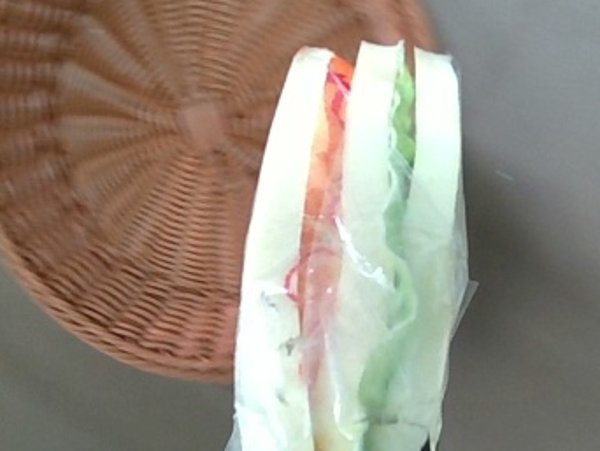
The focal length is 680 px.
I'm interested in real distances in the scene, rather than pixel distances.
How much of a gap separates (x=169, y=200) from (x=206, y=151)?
1.62 inches

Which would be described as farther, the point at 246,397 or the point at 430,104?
the point at 430,104

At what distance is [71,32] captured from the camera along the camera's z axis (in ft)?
1.450

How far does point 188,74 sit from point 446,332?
319 mm

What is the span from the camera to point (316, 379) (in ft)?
0.434

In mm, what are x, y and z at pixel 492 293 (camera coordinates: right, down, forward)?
(115, 41, 399)

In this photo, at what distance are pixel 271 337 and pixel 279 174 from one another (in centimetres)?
3.9

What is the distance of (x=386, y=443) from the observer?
12.7cm

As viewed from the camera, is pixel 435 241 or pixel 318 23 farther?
pixel 318 23

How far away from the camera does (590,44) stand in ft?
1.163

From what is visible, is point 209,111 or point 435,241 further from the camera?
point 209,111

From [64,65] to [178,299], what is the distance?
0.164 metres

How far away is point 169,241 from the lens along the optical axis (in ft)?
1.462

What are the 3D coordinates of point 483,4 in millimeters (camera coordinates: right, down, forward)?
(103, -124, 370)

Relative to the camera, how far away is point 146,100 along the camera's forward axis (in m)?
0.434

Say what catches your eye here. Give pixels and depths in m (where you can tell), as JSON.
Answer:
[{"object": "basket", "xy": [120, 132], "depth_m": 0.444}, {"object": "clear-wrapped sandwich", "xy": [355, 327]}]

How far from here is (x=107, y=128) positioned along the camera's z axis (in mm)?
446

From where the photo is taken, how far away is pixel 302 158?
15.9 cm
